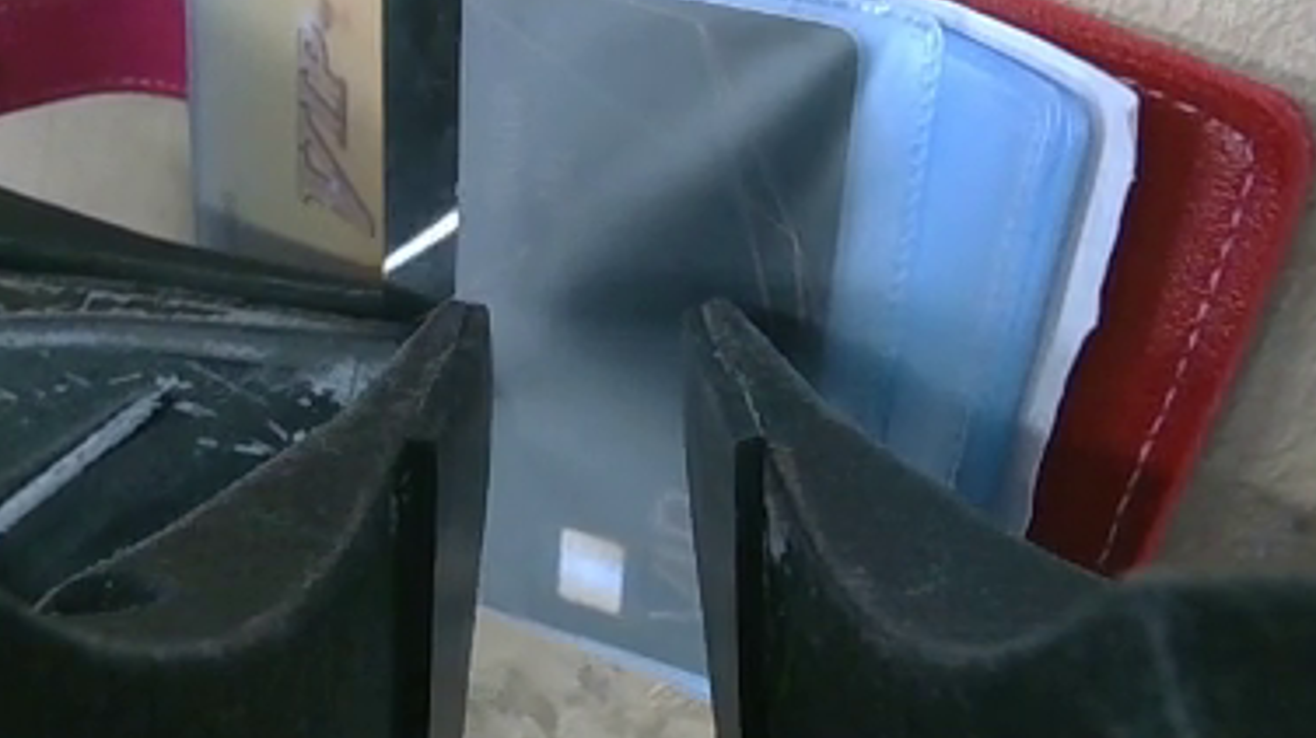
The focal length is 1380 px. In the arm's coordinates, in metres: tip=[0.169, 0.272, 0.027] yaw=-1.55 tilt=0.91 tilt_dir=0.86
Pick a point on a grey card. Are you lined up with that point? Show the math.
Grey card: pixel (631, 239)
Going straight down, the gripper lands at: (638, 310)
Error right in the image: about -0.001 m
Error up in the image: about 0.009 m
Image right, in the arm's axes = (cos(yaw), sin(yaw)) = (cos(-1.55), sin(-1.55)) = (0.021, -1.000)
Image up, in the arm's axes = (-sin(yaw), cos(yaw)) = (1.000, 0.021)
Move = error right * image right + error up * image up = -0.001 * (0.021, -1.000) + 0.009 * (1.000, 0.021) = (0.009, 0.001) m
New position = tip + move = (0.169, 0.272) + (0.009, 0.001) = (0.178, 0.273) m
Distance to move = sqrt(0.009^2 + 0.001^2) = 0.009 m
Lined up (within 0.02 m)? 0.009 < 0.02, so yes
